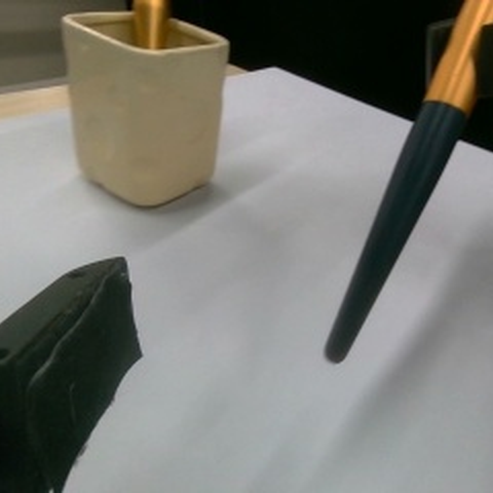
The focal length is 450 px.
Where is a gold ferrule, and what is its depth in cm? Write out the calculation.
Position in the image: (146, 25)
Edge pixels: (134, 24), (167, 24)
Apparent size = 167 − 134 = 33 px
Physical size ≈ 2.1 cm
Depth = focal length × physical size ÷ apparent size = 450 × 2.1 ÷ 33 = 28.6 cm
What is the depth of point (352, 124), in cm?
52.9
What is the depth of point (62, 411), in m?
0.068
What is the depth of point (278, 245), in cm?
30.9
